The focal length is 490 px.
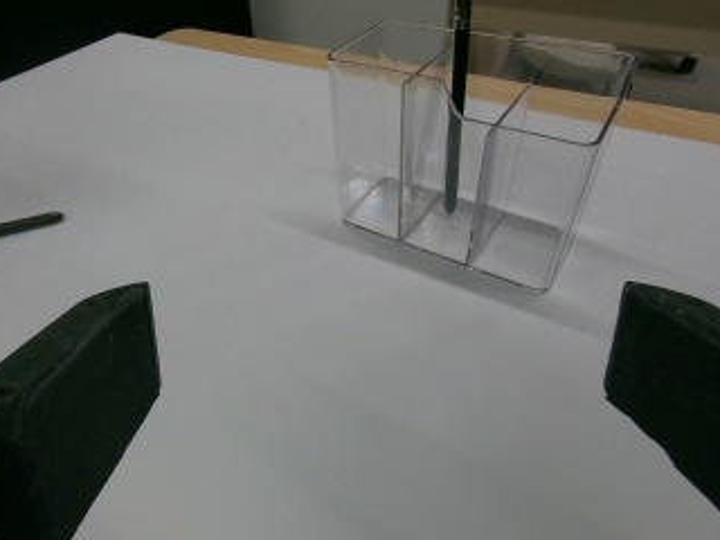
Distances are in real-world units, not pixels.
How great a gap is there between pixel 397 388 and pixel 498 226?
0.302ft

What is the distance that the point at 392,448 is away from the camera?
7.71 inches

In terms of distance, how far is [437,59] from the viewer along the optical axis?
9.52 inches

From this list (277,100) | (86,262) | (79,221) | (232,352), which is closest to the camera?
(232,352)

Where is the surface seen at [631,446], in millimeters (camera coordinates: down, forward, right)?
(69, 194, 105)

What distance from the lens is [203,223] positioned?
30.7cm

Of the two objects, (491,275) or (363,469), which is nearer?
(363,469)

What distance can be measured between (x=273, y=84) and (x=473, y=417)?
37.4 cm

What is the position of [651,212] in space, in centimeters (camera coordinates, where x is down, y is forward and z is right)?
(-3.4, 30.0, 17.4)

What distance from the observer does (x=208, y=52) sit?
0.530 meters

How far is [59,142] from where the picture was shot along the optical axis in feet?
1.297

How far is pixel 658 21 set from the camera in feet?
3.926

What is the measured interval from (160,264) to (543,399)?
0.215 metres

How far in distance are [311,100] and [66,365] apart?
15.86 inches

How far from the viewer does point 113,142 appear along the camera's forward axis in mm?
392

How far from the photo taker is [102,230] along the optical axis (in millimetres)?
306

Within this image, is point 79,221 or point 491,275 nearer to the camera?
point 491,275
